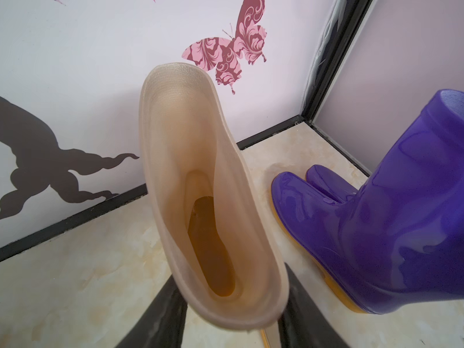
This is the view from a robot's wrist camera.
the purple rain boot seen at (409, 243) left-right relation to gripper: Right.
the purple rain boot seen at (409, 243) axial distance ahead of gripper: 8.0 cm.
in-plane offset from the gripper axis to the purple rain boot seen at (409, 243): Right: 18.3 cm, down: 6.6 cm.
